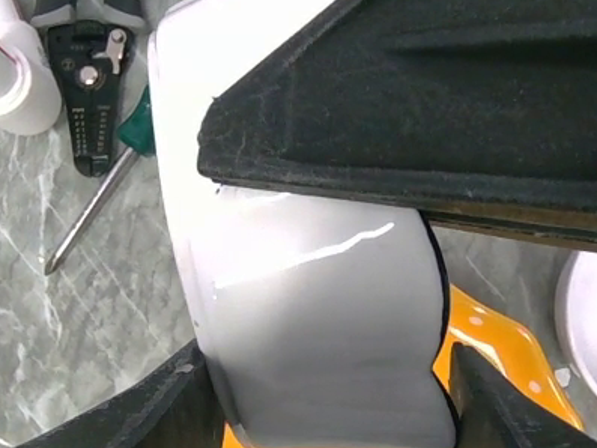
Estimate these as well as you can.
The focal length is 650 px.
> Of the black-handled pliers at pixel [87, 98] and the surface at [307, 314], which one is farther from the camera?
black-handled pliers at pixel [87, 98]
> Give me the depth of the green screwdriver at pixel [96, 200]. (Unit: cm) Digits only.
33.5
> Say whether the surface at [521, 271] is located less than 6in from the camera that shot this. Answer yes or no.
no
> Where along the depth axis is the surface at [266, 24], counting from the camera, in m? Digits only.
0.118
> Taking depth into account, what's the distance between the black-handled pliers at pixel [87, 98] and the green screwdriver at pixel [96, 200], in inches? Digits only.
2.0
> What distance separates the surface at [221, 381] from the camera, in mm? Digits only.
123
